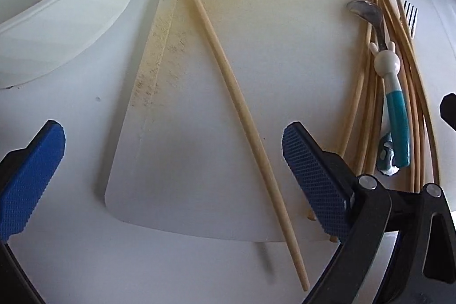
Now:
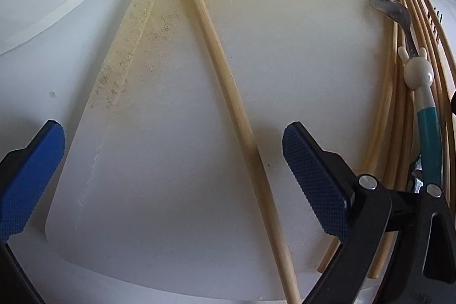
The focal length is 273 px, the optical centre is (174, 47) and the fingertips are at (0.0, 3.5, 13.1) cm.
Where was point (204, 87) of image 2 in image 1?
[214, 88]
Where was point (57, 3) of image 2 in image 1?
[95, 29]
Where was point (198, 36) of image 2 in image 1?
[207, 47]
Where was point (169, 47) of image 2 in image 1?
[186, 58]
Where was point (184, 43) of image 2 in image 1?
[196, 54]
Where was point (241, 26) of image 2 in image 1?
[239, 37]
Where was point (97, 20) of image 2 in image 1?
[126, 38]
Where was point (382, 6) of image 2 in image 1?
[358, 8]
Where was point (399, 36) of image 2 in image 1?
[372, 32]
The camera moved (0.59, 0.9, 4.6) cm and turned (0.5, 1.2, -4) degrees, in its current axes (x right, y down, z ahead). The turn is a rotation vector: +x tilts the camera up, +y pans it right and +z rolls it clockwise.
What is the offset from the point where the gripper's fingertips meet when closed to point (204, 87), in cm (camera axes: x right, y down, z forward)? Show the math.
Same point in image 1: (214, 88)
Lens distortion: small
With the camera's turn undone = (214, 88) rotated by (-0.5, -1.2, 4) degrees = (205, 93)
Disparity in y = 93 − 87 = 6 px, too small to triangulate
Depth by eye ≈ 12.7 cm
Right of the camera = (x − centre x) × depth / focal length = (204 − 174) × 12.7 / 273 = 1.4 cm
Down from the camera = (y − centre y) × depth / focal length = (87 − 47) × 12.7 / 273 = 1.9 cm
From the fingertips = (right, down, depth) − fingertips = (1.4, 1.9, 12.7) − (0.0, 3.5, 13.1) = (1.4, -1.6, -0.4) cm
Between the fingers? maybe
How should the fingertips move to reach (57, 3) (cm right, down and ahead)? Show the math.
Same point in image 1: (95, 29)
Lens distortion: too large to triangulate
Depth by eye ≈ 13.6 cm
Right of the camera ≈ -6.2 cm
Down from the camera ≈ -2.4 cm
From the fingertips = (right, down, depth) − fingertips = (-6.2, -2.4, 13.6) − (0.0, 3.5, 13.1) = (-6.2, -5.9, 0.5) cm
Between the fingers? no
